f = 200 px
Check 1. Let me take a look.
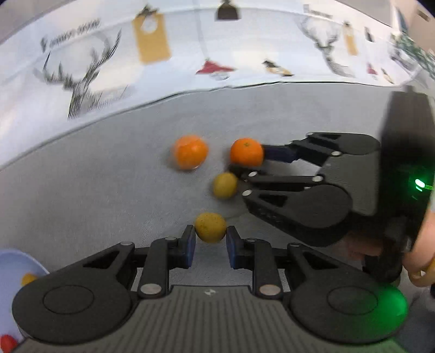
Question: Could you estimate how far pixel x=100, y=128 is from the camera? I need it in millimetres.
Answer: It's roughly 240 mm from the lens.

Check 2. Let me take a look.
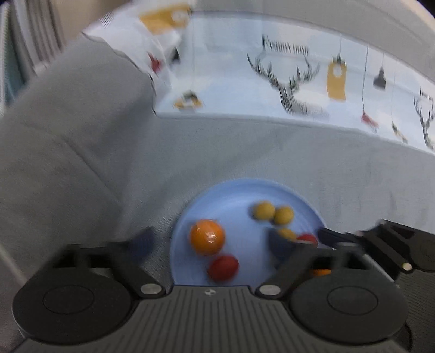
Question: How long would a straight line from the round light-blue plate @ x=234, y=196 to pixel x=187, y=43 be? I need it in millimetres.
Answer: 376 mm or so.

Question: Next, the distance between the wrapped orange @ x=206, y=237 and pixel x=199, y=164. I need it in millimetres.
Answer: Somewhere around 135 mm.

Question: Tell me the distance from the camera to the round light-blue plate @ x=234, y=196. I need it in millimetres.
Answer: It's about 256 mm away.

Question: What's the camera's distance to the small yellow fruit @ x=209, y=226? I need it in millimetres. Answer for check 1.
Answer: Roughly 144 mm from the viewpoint.

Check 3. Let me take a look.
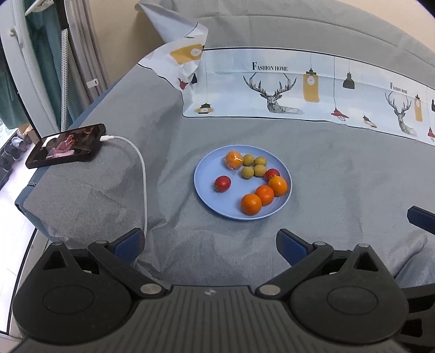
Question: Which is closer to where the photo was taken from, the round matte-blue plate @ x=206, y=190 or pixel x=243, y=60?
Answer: The round matte-blue plate @ x=206, y=190, I think.

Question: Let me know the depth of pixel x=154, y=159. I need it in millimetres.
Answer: Pixel x=154, y=159 sits about 386 mm away.

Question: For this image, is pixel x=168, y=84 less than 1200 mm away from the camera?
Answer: Yes

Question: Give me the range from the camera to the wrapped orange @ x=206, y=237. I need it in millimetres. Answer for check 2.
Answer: Its depth is about 190 mm.

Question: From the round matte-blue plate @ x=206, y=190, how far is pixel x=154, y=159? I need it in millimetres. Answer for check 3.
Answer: 120 mm

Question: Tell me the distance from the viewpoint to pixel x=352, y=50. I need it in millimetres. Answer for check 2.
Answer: Roughly 350 mm from the viewpoint.

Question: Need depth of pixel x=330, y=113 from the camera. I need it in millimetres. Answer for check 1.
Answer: Close to 297 mm.

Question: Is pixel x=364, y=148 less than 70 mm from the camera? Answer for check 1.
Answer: No

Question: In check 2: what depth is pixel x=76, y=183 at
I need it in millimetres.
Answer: The camera is 157 mm from pixel x=76, y=183.

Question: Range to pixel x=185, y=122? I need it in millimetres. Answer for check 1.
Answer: Estimated at 253 mm.

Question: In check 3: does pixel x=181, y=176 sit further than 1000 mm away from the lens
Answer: No

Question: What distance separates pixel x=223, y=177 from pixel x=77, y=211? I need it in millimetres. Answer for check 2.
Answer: Straight line: 196 mm.

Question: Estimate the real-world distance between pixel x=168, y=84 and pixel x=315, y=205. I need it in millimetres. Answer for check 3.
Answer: Straight line: 464 mm.

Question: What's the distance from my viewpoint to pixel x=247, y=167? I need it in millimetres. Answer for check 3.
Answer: Depth: 412 mm.

